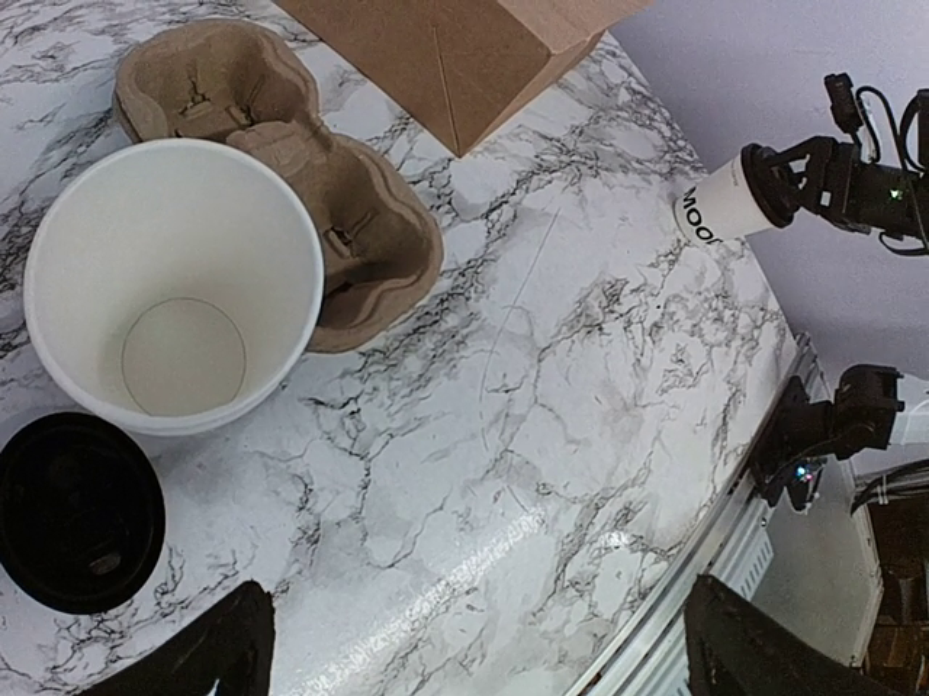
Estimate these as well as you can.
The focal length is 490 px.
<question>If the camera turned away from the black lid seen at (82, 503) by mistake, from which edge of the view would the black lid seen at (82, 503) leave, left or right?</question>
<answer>left</answer>
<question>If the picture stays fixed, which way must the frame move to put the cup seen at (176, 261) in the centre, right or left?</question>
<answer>left</answer>
